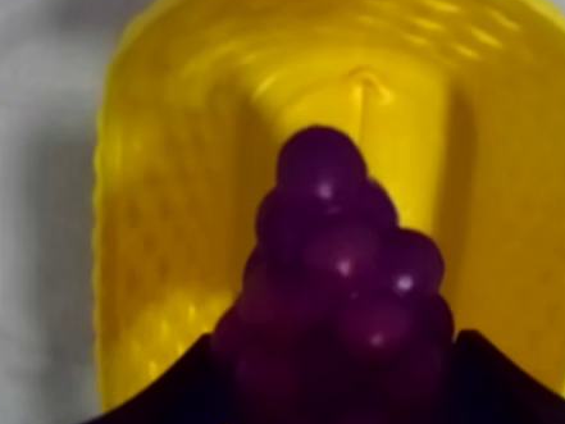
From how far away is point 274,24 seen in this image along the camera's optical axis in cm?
20.9

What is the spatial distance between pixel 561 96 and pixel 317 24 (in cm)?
11.4

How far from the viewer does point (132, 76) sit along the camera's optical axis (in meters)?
0.160

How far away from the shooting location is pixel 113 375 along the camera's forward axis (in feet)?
0.553

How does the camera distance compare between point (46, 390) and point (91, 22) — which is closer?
point (91, 22)

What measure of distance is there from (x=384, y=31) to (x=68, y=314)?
254 millimetres

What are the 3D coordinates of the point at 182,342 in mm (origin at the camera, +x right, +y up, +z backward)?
(-45, -58, -214)

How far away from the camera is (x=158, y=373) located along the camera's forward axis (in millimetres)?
196

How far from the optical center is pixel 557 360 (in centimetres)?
17.1

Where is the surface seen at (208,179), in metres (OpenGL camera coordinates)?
(-0.035, 0.015, -0.233)

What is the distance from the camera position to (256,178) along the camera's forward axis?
0.861 feet

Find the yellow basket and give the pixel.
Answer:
(160, 238)

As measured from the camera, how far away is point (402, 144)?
0.844 ft

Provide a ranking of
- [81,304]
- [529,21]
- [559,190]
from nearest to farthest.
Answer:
1. [529,21]
2. [559,190]
3. [81,304]

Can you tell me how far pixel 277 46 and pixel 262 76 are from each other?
19mm

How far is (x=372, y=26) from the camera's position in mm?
218

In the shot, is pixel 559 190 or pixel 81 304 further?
pixel 81 304

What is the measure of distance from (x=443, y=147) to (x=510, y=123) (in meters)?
0.047
